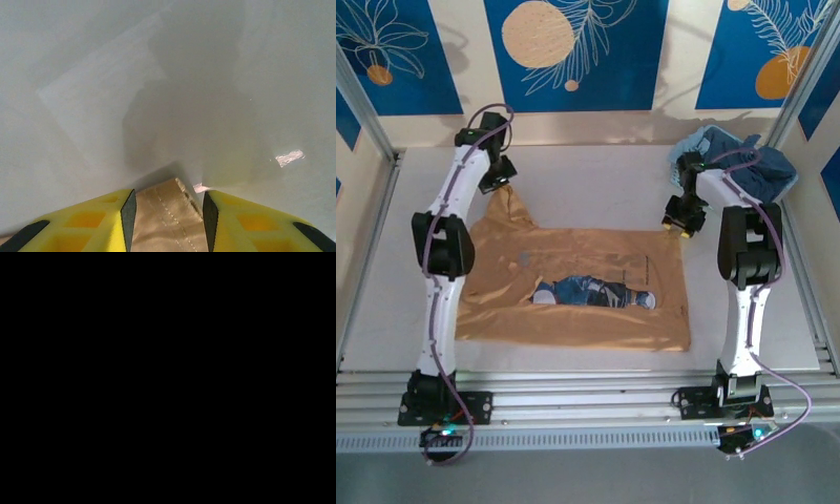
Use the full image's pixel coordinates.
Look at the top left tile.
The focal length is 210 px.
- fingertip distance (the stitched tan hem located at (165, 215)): 1.5 cm
